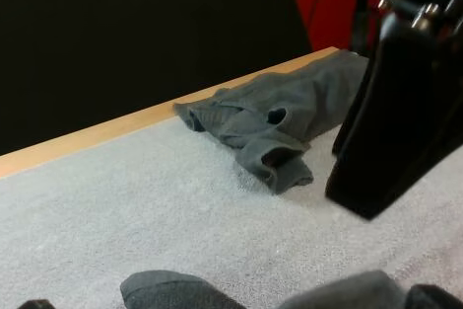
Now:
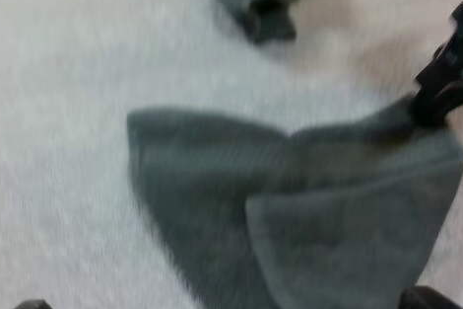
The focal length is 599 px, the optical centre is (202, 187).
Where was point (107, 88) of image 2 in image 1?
[153, 257]
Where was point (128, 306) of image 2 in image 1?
out of view
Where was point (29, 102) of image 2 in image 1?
[88, 283]
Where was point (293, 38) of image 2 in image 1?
[310, 180]
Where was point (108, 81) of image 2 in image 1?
[153, 251]
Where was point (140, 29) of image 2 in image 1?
[175, 202]
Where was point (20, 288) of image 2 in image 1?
out of view
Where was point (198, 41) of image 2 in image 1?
[227, 201]
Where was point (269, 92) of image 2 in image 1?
[296, 231]
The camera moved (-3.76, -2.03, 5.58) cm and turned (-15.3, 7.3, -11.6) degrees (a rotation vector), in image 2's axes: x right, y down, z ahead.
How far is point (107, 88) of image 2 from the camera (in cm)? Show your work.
In image 1: (153, 257)
Lens distortion: small
With the camera's turn undone = (153, 257) rotated by (15.3, -7.3, 11.6) degrees = (77, 77)
Disparity in x = 77 - 107 = -30 px
Pixels from centre = 77 - 202 = -125 px
Depth = (focal length · move right - pixels from centre · move ahead) / disparity = (599 · (-3.76) - (-125) · 5.58) / (-30) = (-2252.24 - (-697.5)) / (-30) = -1554.74 / (-30) = 51.8 cm
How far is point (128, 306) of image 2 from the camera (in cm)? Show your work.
In image 1: out of view, so can't triangulate
Depth by eye ≈ 39.3 cm
